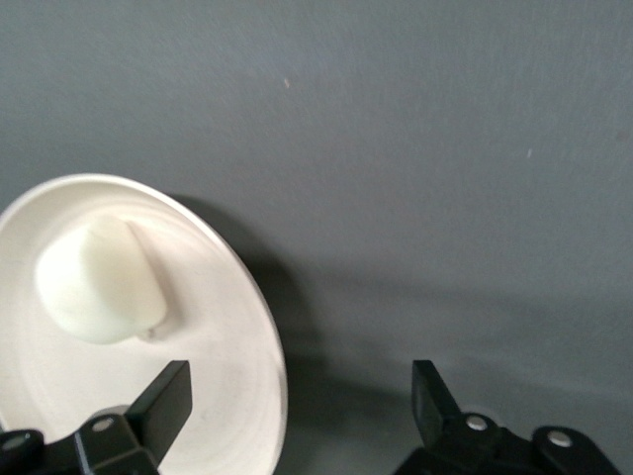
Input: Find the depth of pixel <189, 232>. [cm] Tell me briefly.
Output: Close to 19.3 centimetres.
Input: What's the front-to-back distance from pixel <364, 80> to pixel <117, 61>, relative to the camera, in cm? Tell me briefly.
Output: I'd say 3.3 centimetres.
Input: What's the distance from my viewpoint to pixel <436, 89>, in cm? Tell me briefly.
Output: About 16.2 centimetres.
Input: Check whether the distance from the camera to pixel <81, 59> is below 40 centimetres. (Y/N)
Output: Y
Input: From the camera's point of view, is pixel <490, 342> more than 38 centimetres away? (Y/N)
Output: N
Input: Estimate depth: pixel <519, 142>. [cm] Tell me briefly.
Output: It's 15.6 centimetres away.
